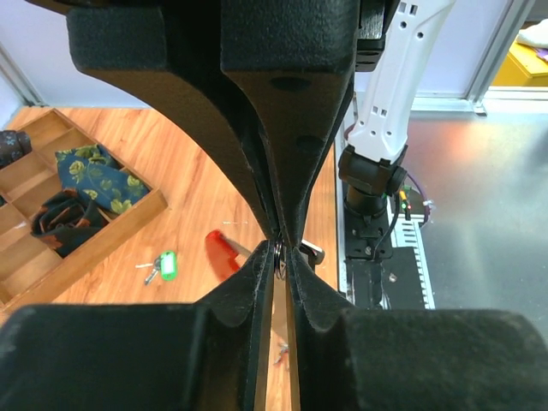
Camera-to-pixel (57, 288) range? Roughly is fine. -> 479 millimetres.
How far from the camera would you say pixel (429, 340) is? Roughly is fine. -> 33 millimetres.
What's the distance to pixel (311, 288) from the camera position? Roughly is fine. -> 93 millimetres.
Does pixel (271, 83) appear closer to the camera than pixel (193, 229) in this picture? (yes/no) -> Yes.
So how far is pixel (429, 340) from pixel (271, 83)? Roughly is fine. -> 48 millimetres.
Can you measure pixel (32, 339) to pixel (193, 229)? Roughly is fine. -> 527 millimetres.
